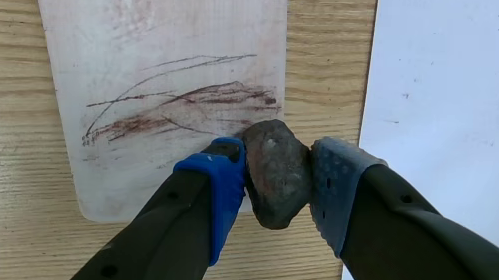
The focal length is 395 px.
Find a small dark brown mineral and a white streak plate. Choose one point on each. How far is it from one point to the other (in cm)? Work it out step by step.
Small dark brown mineral: at (274, 171), depth ≈ 11.7 cm
White streak plate: at (160, 38), depth ≈ 9.5 cm
Gap across the image ≈ 4.4 cm
Depth gap = 11.7 - 9.5 = 2.2 cm
Distance = √(gap across the image² + depth gap²) = √(4.4² + 2.2²) = 4.9 cm
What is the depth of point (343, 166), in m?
0.107
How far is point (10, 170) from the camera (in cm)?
11.8
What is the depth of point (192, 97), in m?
0.102
